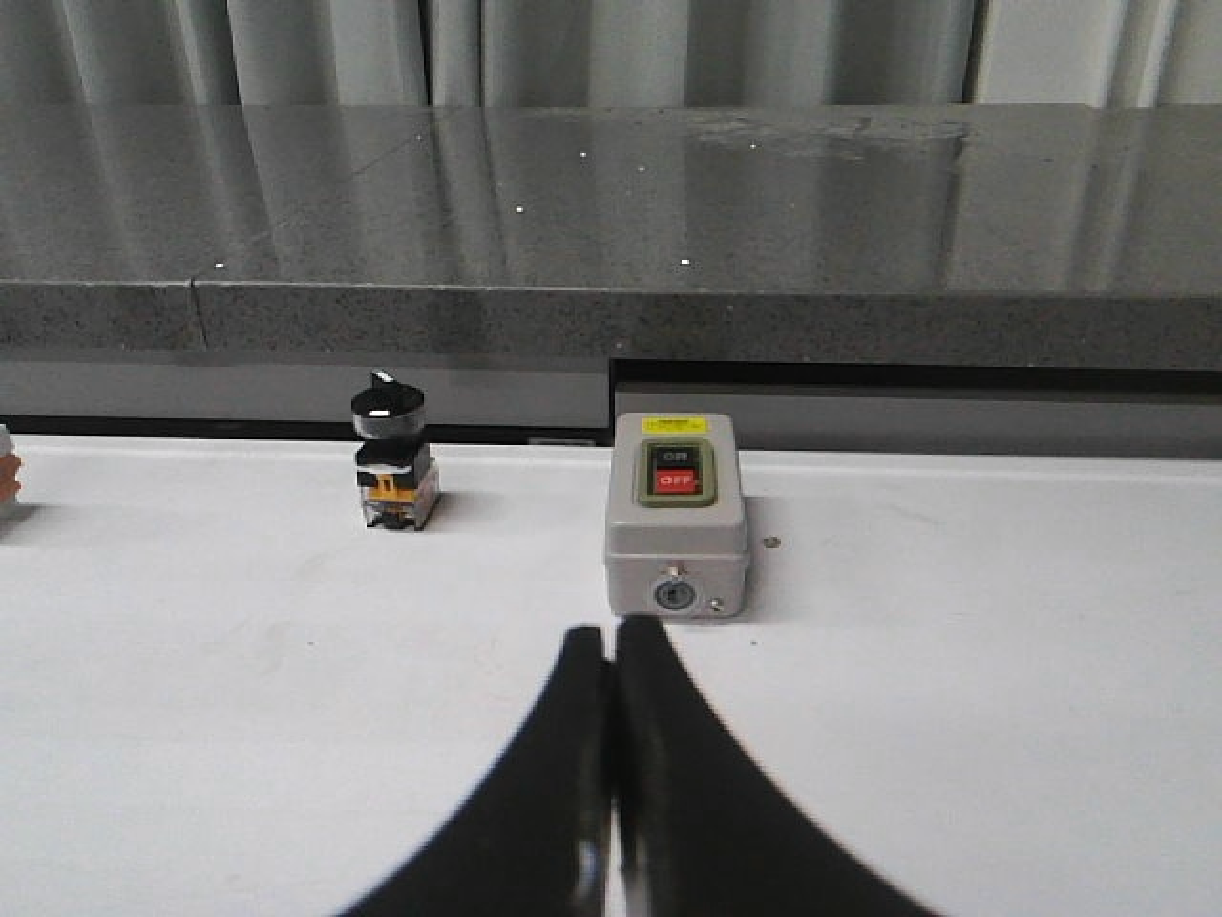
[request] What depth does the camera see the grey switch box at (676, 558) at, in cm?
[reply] about 38.4 cm
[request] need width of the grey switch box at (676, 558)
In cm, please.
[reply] about 5.5 cm
